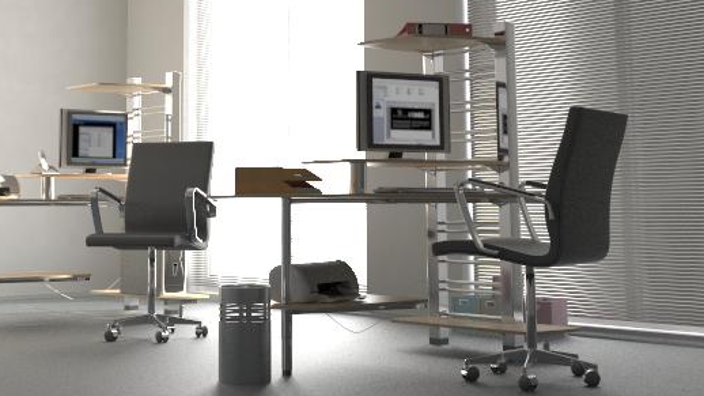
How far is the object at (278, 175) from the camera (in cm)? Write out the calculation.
Endpoints: (235, 177), (320, 177)
True size ≈ 36.7 cm
Apparent size = 320 − 235 = 85 px
Focal length ≈ 1210 px
Distance = focal length × true size / apparent size = 1210 × 36.7 / 85 = 522.4 cm
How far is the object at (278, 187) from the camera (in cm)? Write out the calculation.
Endpoints: (235, 189), (318, 188)
True size ≈ 35.9 cm
Apparent size = √((318 − 235)² + (189 − 188)²) = 83 px
Distance = focal length × true size / apparent size = 1210 × 35.9 / 83 = 523.4 cm
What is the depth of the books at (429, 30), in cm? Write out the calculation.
Endpoints: (399, 30), (472, 30)
True size ≈ 35.6 cm
Apparent size = 472 − 399 = 73 px
Distance = focal length × true size / apparent size = 1210 × 35.6 / 73 = 590.1 cm
